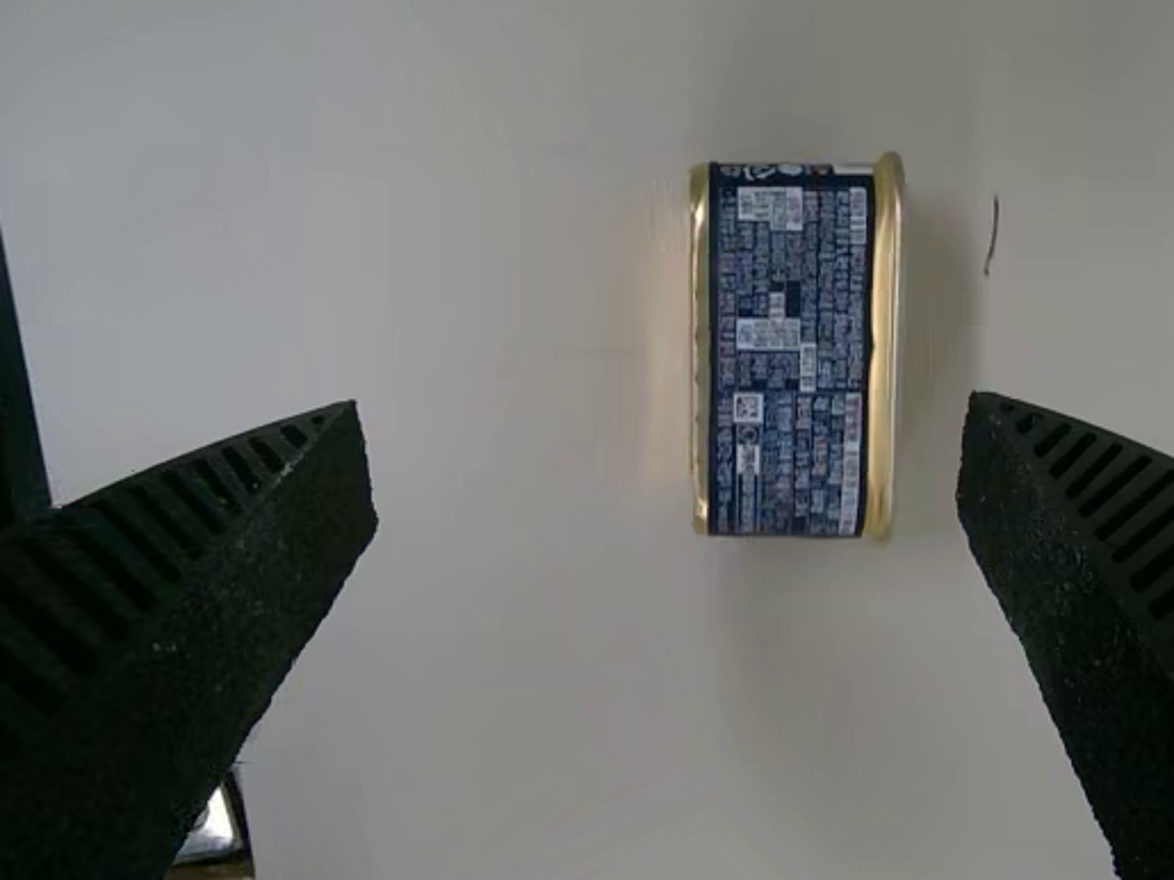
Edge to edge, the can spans 5 centimeters.
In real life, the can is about 9 centimeters long.
